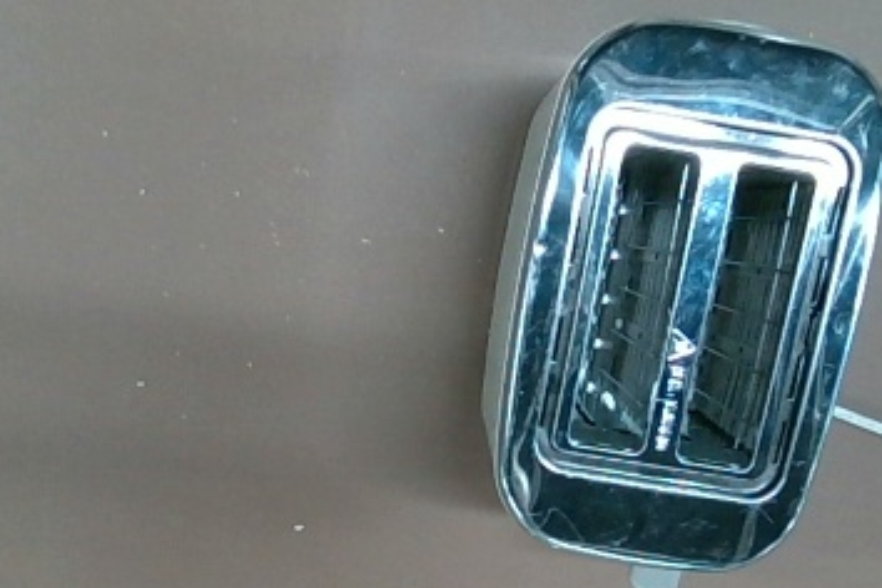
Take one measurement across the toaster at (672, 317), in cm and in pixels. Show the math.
Real size ≈ 24.5 cm
Edges: (617, 558), (739, 26)
Size in pixels = √((739 - 617)² + (558 - 26)²) = 546 px
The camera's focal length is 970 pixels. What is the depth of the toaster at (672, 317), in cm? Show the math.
Depth = focal length · real size / size in pixels = 970 · 24.5 / 546 = 43.5 cm
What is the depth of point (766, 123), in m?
0.42
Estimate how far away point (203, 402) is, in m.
0.63
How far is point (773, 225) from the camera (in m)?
0.46
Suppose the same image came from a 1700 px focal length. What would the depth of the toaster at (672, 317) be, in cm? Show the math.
Depth = focal length · real size / size in pixels = 1700 · 24.5 / 546 = 76.3 cm
